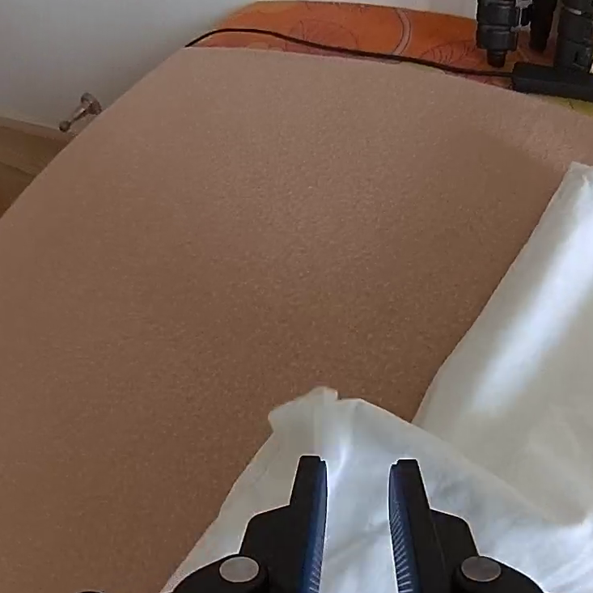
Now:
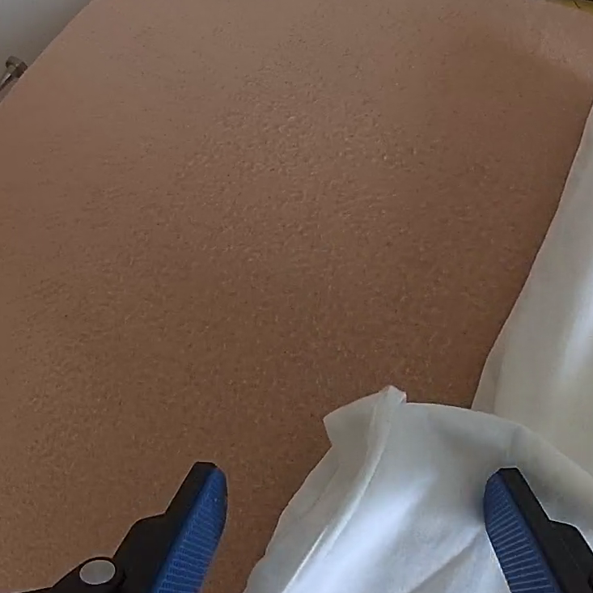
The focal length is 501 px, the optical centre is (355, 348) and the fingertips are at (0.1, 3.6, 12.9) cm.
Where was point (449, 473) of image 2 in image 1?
[368, 464]
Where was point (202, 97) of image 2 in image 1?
[242, 162]
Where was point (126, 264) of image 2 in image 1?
[156, 286]
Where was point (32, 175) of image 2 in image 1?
[96, 207]
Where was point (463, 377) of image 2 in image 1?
[407, 401]
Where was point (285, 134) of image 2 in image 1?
[302, 199]
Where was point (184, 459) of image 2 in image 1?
[177, 441]
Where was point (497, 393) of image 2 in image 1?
[426, 413]
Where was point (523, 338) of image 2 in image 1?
[454, 370]
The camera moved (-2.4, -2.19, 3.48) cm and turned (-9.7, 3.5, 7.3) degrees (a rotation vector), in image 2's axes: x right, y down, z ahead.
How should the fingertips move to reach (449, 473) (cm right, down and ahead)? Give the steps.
Same point in image 1: (368, 464)
Lens distortion: small
Without the rotation = (368, 464) rotated by (9.7, -3.5, -7.3) degrees = (346, 377)
Parallax in x = 346 − 449 = -103 px
Pixels from centre = 346 − 355 = -9 px
Depth = (focal length × move right − pixels from centre × move ahead) / parallax = (501 × (-2.4) − (-9) × 3.48) / (-103) = (-1202.4 − (-31.32)) / (-103) = -1171.08 / (-103) = 11.4 cm
Right of the camera ≈ 2.2 cm
Down from the camera ≈ 3.0 cm
Offset = (right, down, depth) − fingertips = (2.2, 3.0, 11.4) − (0.1, 3.6, 12.9) = (2.1, -0.6, -1.5) cm
Would the fingertips close on that exact spot? maybe
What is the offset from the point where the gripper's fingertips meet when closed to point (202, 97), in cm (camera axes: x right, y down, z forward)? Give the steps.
Same point in image 1: (242, 162)
Lens distortion: too large to triangulate
Depth ≈ 19.9 cm
Right of the camera ≈ -6.9 cm
Down from the camera ≈ -11.4 cm
Offset = (right, down, depth) − fingertips = (-6.9, -11.4, 19.9) − (0.1, 3.6, 12.9) = (-7.0, -15.0, 7.0) cm
Would the fingertips close on that exact spot? no
